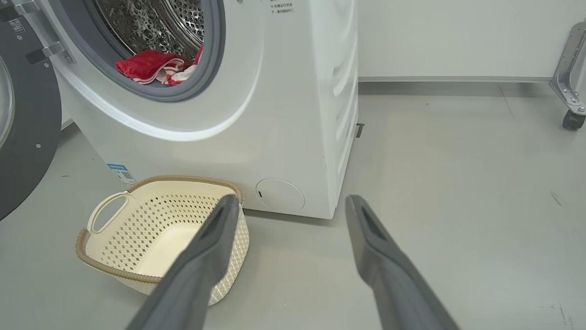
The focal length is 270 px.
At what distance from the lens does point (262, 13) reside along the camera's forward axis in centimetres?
33.6

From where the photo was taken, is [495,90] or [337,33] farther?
[495,90]

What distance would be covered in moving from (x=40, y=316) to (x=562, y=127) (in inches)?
51.46

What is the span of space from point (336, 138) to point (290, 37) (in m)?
0.23

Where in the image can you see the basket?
[109,255]

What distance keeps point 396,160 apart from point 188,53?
1.800ft

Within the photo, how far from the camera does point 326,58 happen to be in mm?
397

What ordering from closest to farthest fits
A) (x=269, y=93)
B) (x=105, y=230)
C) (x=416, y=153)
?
(x=269, y=93) → (x=105, y=230) → (x=416, y=153)

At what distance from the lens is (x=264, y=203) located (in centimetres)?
58.4

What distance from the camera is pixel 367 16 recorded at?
0.83m

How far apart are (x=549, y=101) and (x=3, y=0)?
1.29 meters

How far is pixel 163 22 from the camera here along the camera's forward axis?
1.763 feet

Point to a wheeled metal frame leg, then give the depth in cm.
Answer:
(570, 118), 70.6 cm

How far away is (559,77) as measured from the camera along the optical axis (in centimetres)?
77.7

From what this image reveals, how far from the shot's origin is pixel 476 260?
484 mm

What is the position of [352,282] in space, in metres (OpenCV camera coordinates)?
(0.105, 0.206, 0.477)

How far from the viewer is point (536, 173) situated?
62.2cm

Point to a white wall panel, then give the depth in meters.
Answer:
(459, 29), 0.784 meters

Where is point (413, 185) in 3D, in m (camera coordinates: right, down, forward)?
(0.277, 0.048, 0.643)

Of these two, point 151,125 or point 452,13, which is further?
point 452,13
